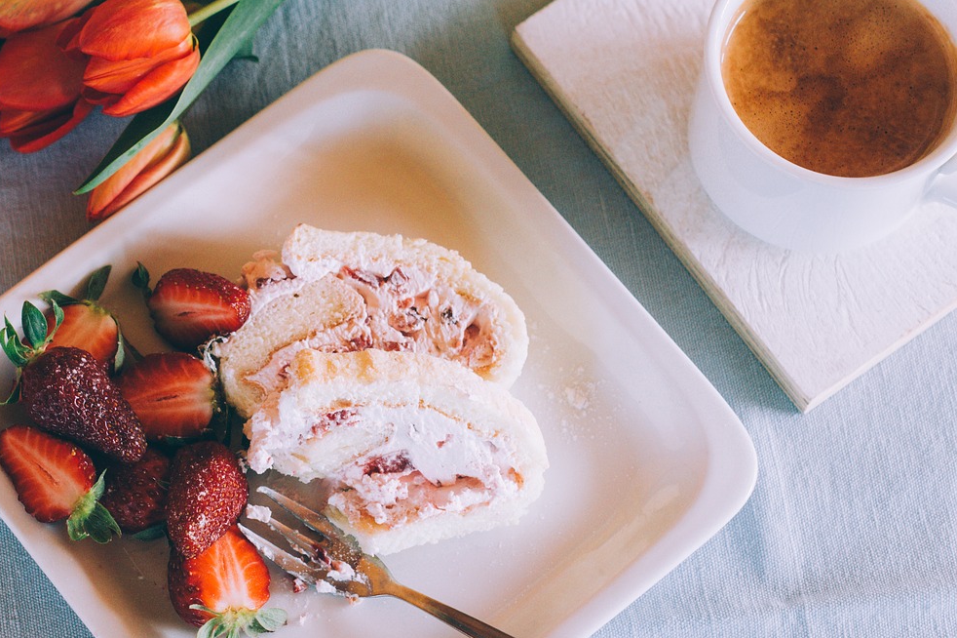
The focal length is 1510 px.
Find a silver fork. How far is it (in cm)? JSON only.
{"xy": [378, 580], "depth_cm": 47.7}
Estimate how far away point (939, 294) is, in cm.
50.3
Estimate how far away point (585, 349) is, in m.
0.50
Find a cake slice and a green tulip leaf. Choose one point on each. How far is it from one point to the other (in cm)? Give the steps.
Cake slice: pixel (367, 309), depth ≈ 48.5 cm
Green tulip leaf: pixel (204, 76), depth ≈ 48.0 cm
Difference in the image plane ≈ 9.1 cm
Depth difference = 48.5 - 48.0 = 0.5 cm
Straight-line distance = √(difference in the image plane² + depth difference²) = √(9.1² + 0.5²) = 9.1 cm
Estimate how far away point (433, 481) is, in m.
0.48
